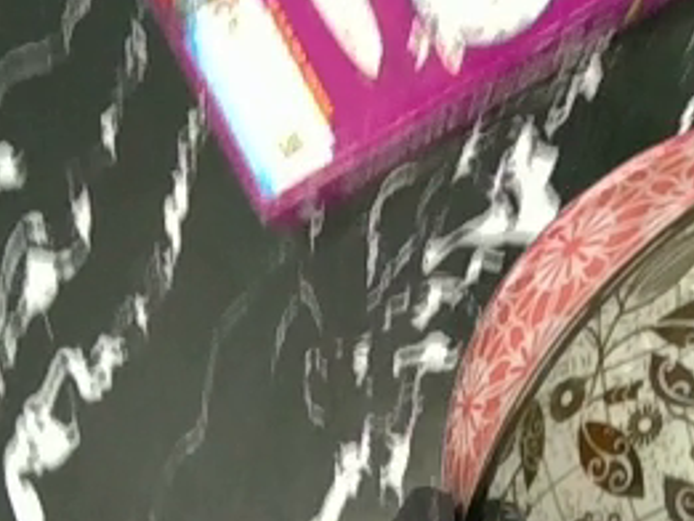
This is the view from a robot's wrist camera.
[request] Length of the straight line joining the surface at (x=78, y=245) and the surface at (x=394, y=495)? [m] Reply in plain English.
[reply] 0.157 meters or so.
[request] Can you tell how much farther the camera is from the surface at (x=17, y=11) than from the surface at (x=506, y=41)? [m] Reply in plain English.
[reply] Depth difference is 0.100 meters.
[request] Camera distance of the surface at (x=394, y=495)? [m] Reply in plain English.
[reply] Somewhere near 0.350 meters.
